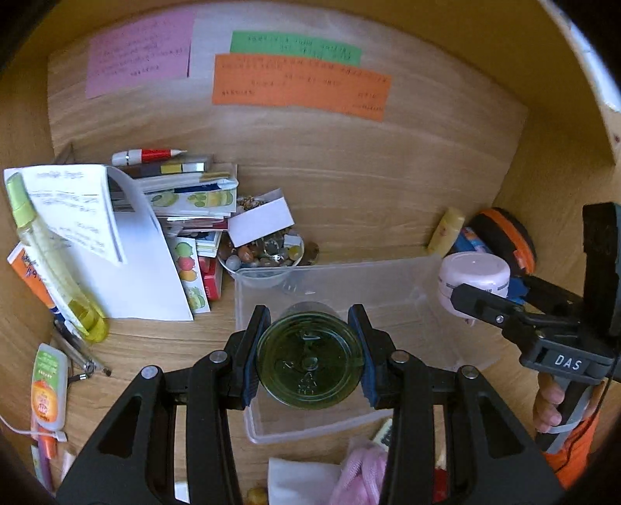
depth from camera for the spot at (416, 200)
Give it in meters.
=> Roughly 0.366 meters from the viewpoint.
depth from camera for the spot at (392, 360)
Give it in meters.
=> Roughly 0.076 meters from the viewpoint.
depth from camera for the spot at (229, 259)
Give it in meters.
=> Roughly 0.256 meters from the viewpoint.
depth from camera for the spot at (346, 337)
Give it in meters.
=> Roughly 0.091 meters from the viewpoint.
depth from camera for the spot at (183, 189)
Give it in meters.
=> Roughly 0.204 meters from the viewpoint.
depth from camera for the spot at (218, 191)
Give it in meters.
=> Roughly 0.216 meters from the viewpoint.
